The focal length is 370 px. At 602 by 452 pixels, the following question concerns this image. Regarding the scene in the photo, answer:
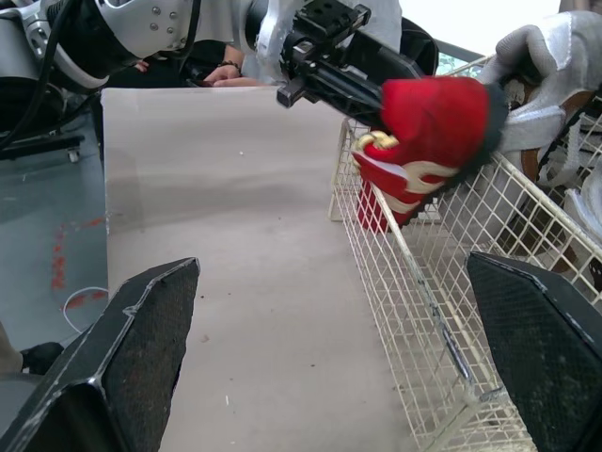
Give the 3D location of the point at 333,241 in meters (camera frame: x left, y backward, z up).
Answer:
(-0.032, -0.342, -0.013)

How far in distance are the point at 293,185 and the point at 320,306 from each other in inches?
6.44

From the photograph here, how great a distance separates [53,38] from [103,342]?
0.27 meters

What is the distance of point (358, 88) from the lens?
21.1 centimetres

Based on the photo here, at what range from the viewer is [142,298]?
0.07m

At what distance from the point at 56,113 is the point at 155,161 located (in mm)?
128

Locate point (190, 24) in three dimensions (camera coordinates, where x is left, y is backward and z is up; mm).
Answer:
(74, -251, 138)

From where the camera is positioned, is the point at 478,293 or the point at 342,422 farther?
the point at 342,422

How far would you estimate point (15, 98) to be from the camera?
26.8cm

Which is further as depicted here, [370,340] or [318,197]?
[318,197]

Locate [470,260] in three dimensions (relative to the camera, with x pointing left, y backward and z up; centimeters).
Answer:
(-4.7, -10.0, -0.9)

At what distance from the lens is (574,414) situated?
6.2 centimetres

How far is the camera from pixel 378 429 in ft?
0.72

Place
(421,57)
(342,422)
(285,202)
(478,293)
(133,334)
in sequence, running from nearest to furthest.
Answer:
(133,334) → (478,293) → (342,422) → (285,202) → (421,57)

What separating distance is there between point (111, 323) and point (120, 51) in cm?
25.7

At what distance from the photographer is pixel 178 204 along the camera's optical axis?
362 millimetres

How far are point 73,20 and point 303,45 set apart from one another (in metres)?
0.16

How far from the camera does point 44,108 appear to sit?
284mm

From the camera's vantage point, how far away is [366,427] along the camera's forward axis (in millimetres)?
219

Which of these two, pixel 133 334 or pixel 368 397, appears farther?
pixel 368 397

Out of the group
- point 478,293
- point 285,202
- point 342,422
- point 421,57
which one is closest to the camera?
point 478,293

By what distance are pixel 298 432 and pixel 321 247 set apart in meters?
0.16

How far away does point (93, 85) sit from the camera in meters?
0.29
